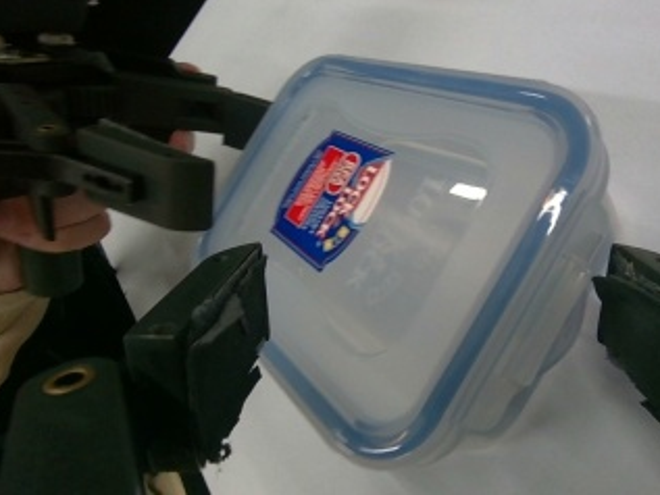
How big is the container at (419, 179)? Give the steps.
Real span: about 9.2 cm
Edge pixels: (323, 435), (482, 75)
Apparent span = sqrt((482 - 323)^2 + (435 - 75)^2) = 394 px
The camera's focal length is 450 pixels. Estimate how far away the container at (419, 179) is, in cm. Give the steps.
Distance from the camera = focal length * real span / apparent span = 450 * 9.2 / 394 = 10.5 cm
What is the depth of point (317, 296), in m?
0.116
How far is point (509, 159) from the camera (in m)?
0.098
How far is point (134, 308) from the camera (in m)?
0.281
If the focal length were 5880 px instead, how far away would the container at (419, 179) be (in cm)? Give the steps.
Distance from the camera = focal length * real span / apparent span = 5880 * 9.2 / 394 = 137.3 cm
